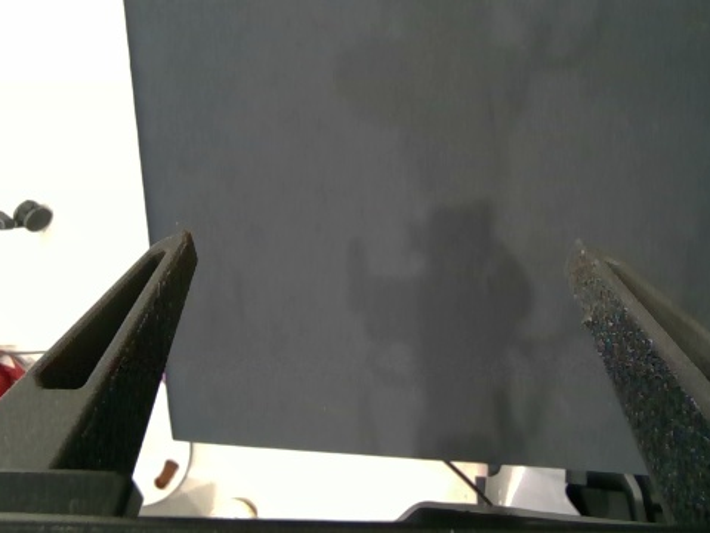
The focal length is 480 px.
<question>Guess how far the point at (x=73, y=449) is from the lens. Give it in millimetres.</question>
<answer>67 mm</answer>
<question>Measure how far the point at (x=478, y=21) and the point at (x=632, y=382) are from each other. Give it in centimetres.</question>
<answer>30.6 cm</answer>
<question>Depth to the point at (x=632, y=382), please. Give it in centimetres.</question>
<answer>9.7 cm</answer>
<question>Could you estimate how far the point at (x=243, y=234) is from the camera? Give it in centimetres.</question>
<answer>39.0 cm</answer>
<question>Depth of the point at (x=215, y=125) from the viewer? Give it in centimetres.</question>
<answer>38.2 cm</answer>
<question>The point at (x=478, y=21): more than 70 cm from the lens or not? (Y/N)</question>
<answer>N</answer>
